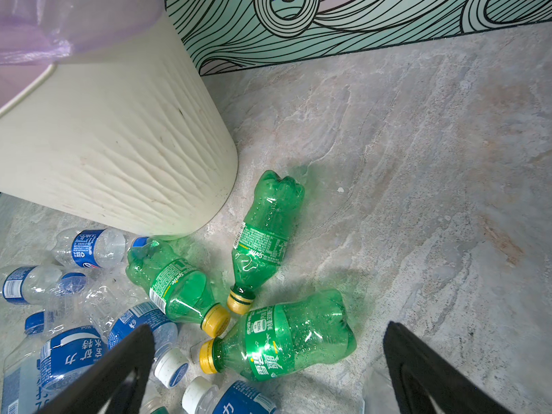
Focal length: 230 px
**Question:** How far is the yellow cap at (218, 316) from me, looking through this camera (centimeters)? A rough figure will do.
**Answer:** The yellow cap at (218, 316) has a depth from the camera of 26 cm.

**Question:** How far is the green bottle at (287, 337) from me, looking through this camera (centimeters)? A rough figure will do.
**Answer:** The green bottle at (287, 337) has a depth from the camera of 22 cm.

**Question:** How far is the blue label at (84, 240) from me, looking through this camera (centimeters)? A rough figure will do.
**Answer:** The blue label at (84, 240) has a depth from the camera of 35 cm.

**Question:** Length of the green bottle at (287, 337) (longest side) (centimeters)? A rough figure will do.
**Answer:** Lengthwise, the green bottle at (287, 337) comes in at around 16 cm.

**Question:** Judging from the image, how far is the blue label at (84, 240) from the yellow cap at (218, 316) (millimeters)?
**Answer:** Going straight from the blue label at (84, 240) to the yellow cap at (218, 316) covers 246 mm.

